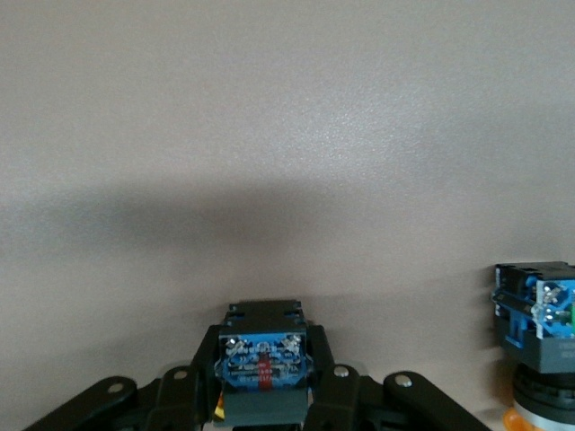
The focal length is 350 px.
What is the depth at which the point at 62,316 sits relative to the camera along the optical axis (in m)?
0.150

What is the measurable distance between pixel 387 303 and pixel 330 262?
32mm

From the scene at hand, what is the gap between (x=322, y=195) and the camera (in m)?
0.148

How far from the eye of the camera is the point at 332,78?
0.468ft

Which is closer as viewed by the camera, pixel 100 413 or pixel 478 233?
pixel 100 413

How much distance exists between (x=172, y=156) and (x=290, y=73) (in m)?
0.059

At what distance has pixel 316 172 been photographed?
0.482ft

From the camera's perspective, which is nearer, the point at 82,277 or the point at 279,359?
the point at 279,359

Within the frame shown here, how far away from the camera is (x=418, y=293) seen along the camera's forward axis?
6.08 inches

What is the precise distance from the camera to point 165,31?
138 millimetres

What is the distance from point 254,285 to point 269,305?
0.036 ft

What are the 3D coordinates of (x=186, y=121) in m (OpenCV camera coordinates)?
(-0.042, -0.039, 0.142)

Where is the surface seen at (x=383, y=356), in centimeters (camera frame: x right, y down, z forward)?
(4.3, 6.4, 15.7)

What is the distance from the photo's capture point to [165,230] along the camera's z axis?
147 millimetres

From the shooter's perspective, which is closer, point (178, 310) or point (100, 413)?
point (100, 413)

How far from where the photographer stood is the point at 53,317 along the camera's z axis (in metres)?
0.150

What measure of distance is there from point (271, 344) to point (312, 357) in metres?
0.019

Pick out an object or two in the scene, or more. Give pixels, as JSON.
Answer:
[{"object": "alike orange-capped button", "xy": [521, 421]}]
